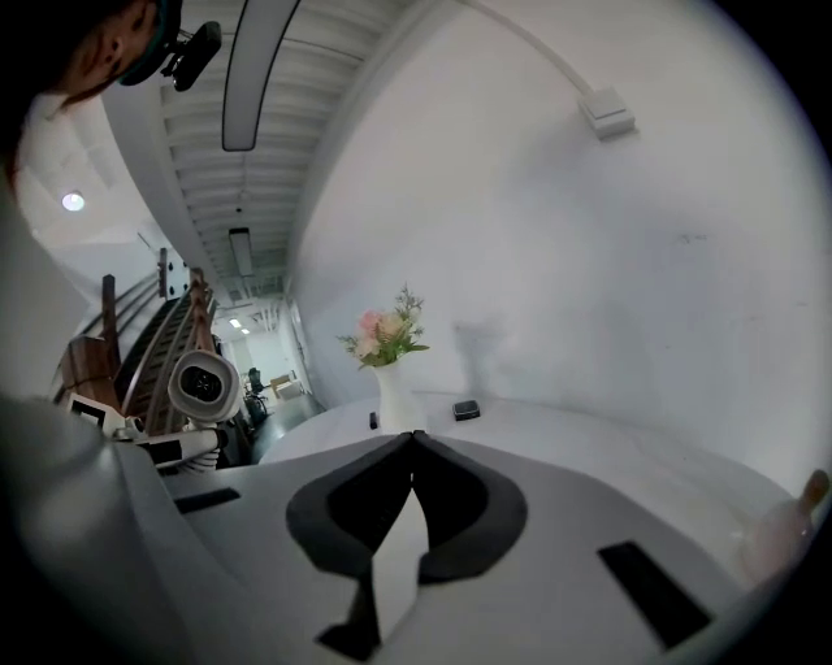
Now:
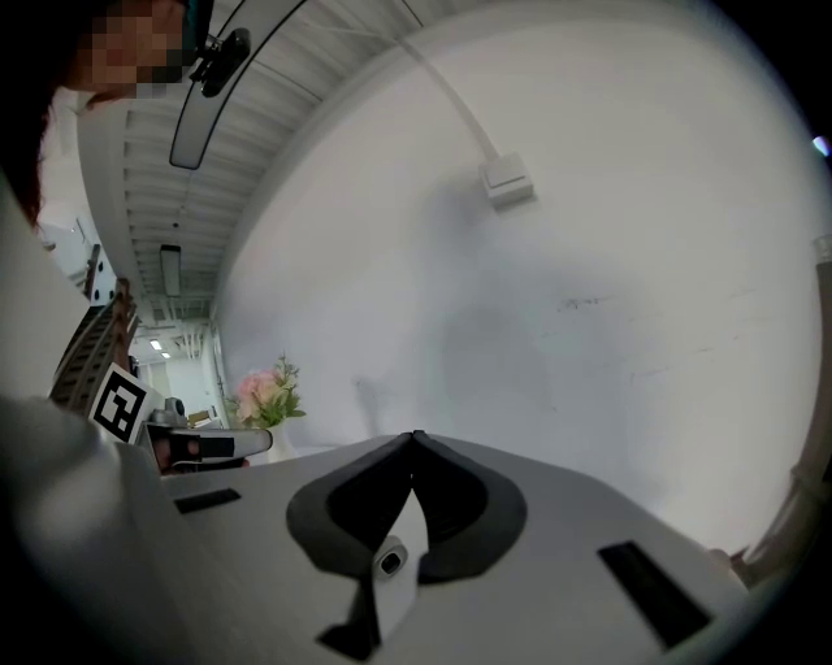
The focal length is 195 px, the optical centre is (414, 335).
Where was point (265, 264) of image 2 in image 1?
[340, 227]
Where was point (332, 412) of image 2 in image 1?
[425, 361]
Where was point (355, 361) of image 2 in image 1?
[454, 306]
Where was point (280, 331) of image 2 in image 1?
[364, 289]
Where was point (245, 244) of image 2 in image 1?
[312, 215]
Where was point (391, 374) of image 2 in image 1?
[497, 315]
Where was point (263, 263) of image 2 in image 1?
[337, 227]
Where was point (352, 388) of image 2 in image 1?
[450, 334]
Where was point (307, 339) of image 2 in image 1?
[397, 291]
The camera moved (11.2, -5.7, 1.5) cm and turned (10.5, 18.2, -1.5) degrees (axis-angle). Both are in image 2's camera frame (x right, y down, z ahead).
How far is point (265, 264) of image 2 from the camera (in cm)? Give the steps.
Same point in image 1: (340, 227)
Lens distortion: too large to triangulate
Depth by eye ≈ 90.1 cm
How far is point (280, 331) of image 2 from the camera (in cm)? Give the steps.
Same point in image 1: (364, 289)
Lens distortion: too large to triangulate
Depth by eye ≈ 83.4 cm
